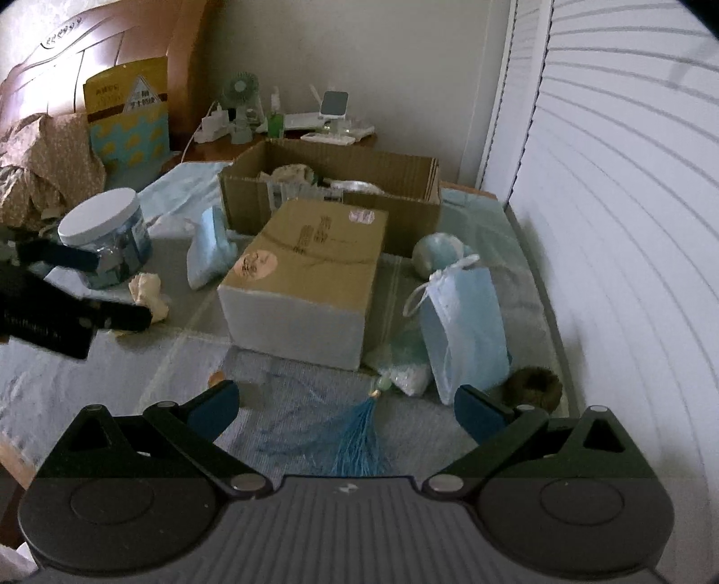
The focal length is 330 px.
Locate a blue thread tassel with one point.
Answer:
(360,445)

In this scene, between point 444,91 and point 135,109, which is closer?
point 135,109

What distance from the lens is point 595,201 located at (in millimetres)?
235

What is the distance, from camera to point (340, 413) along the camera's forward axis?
0.20 metres

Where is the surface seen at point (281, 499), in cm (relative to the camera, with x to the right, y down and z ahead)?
(-1.2, 3.2, 4.9)

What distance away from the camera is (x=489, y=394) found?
215 millimetres

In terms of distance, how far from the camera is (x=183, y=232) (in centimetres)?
34.9

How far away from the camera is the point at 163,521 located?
0.04 meters

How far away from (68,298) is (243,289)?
10.7 cm

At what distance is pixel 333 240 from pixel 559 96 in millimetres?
355

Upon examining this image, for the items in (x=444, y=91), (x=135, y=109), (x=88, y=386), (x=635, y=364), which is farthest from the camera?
(x=444, y=91)

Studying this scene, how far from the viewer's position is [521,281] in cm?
30.9

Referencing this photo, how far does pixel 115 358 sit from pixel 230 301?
0.12 metres

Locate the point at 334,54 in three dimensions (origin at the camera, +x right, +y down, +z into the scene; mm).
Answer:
(-58, -744, 768)

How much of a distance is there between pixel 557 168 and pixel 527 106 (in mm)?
173

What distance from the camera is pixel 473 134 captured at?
33.52 inches

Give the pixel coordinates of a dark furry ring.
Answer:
(535,387)

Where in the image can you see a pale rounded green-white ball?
[434,254]

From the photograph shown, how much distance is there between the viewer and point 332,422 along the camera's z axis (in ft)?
0.65

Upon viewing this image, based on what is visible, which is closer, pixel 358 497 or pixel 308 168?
pixel 358 497

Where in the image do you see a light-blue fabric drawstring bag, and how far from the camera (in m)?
(468,328), 0.195 m
